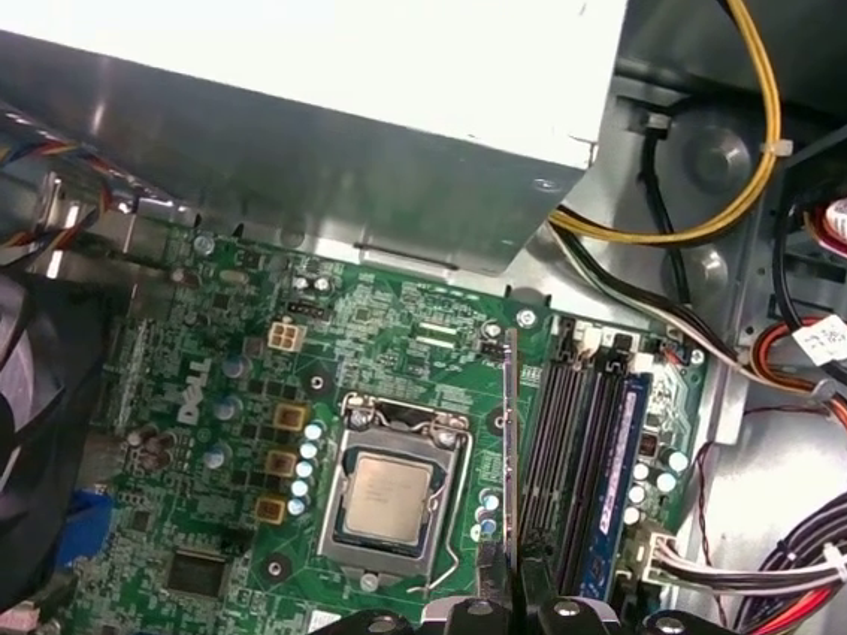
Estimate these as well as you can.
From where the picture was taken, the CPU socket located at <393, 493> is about 23.2 cm away.
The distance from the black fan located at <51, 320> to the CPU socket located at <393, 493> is 12.8 cm.
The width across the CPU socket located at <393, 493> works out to 4.9 cm.
